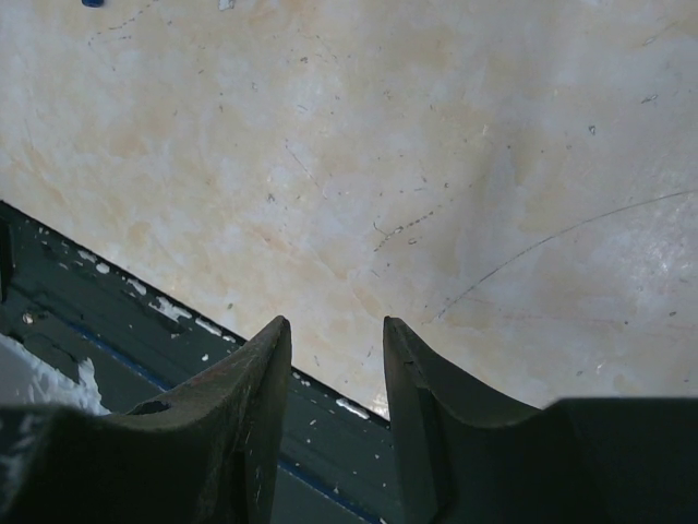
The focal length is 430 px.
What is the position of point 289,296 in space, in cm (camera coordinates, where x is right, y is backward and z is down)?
(-3.1, -22.2, 1.6)

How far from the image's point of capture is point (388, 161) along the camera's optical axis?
180 millimetres

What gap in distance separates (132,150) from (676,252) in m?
0.26

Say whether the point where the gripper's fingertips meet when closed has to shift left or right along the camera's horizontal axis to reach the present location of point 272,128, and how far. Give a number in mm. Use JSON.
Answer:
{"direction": "left", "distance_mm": 32}

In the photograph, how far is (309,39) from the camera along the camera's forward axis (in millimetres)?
180

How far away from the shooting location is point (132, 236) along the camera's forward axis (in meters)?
0.26

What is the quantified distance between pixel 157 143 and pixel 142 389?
0.17 meters

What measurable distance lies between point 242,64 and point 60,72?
0.438ft

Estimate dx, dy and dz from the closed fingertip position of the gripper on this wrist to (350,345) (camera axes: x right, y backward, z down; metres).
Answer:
(0.005, -0.066, 0.020)

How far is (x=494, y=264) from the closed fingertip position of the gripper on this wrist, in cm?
7.0

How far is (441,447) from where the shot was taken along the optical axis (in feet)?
0.21

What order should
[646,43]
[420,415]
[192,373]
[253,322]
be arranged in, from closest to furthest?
[420,415] → [646,43] → [253,322] → [192,373]

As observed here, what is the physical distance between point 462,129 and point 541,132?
2.8 cm

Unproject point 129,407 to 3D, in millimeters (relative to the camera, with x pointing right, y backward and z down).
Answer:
(-157, -302, 101)

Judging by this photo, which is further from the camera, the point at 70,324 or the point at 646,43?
the point at 70,324

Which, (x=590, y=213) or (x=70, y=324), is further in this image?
(x=70, y=324)

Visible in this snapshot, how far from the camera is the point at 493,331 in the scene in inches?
7.14

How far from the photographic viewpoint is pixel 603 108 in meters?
0.14

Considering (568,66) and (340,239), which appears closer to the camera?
(568,66)

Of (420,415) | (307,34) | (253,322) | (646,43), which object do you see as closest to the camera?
(420,415)

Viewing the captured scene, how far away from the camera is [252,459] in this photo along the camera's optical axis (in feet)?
0.27

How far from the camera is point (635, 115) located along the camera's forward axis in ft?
0.46

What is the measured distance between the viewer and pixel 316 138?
19.1cm

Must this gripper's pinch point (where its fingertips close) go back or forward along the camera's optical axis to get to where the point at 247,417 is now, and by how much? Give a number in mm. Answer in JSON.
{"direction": "back", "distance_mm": 71}

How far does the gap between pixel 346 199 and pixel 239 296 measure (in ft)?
0.29

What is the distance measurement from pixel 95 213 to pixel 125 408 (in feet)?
0.46

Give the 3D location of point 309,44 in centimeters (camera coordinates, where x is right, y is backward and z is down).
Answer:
(-1.7, -18.1, -9.4)
